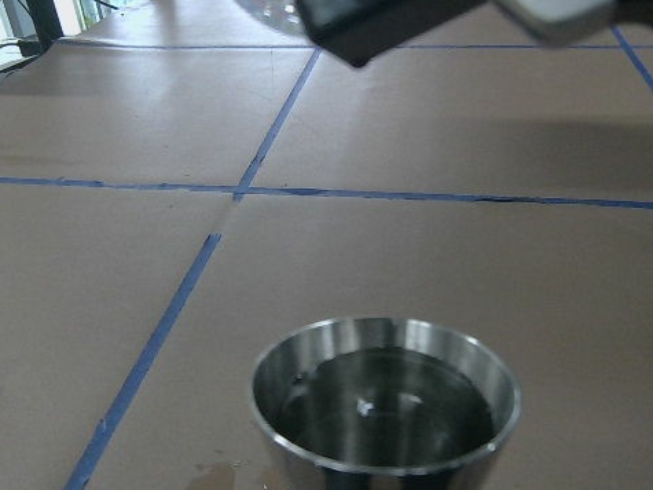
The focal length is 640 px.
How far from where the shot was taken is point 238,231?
1.656ft

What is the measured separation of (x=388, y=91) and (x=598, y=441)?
1.644ft

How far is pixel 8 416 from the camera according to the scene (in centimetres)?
35.7

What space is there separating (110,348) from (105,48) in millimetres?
671

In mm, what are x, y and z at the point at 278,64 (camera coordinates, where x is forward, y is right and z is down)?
(841, -63, -238)

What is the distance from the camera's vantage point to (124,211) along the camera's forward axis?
54.1 centimetres

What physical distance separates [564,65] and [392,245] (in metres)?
0.441

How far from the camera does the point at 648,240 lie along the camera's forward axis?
1.529ft

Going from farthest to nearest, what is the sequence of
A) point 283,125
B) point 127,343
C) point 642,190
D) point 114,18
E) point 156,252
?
point 114,18
point 283,125
point 642,190
point 156,252
point 127,343

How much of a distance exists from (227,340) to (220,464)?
0.092m

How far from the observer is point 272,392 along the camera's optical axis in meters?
0.134

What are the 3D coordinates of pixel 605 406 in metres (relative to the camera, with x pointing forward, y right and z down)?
(0.341, 0.149, 0.086)

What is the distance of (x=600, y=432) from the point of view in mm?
328

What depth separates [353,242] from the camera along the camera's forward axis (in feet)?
1.586

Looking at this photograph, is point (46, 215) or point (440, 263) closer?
point (440, 263)

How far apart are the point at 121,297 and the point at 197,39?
0.616 m

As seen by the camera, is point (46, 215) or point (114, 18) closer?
point (46, 215)

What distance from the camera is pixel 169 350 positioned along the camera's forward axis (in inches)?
15.57

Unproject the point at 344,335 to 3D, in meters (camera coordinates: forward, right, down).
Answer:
(0.147, 0.004, 0.021)

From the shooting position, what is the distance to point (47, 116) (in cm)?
73.1

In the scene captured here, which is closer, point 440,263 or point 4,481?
point 4,481

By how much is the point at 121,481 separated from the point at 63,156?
1.352 feet

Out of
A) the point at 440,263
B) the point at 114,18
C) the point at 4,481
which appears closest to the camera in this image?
the point at 4,481
